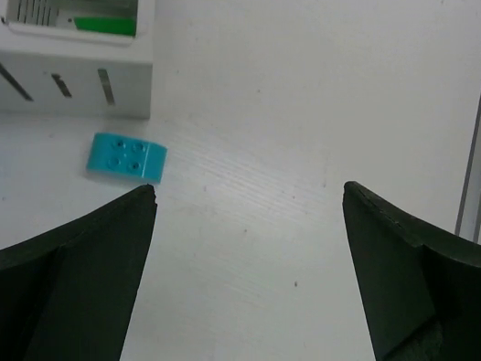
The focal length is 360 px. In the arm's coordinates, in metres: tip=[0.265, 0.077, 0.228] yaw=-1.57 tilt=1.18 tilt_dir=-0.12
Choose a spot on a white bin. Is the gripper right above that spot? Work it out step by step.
White bin: pixel (59, 78)
Going straight down, the gripper lands at: (191, 225)
Error right in the picture ≈ -0.106 m
Error up in the picture ≈ 0.091 m
Picture right, in the arm's axes = (cos(yaw), sin(yaw)) = (cos(-1.57), sin(-1.57)) = (0.001, -1.000)
Picture up, in the arm's axes = (-sin(yaw), cos(yaw)) = (1.000, 0.001)
Move = error right × picture right + error up × picture up = -0.106 × (0.001, -1.000) + 0.091 × (1.000, 0.001) = (0.091, 0.106) m
Goal = tip + move = (0.265, 0.077) + (0.091, 0.106) = (0.356, 0.183) m
Distance to move = √(0.091² + 0.106²) = 0.140 m
Lined up (within 0.02 m)? 0.140 ≥ 0.02, so no
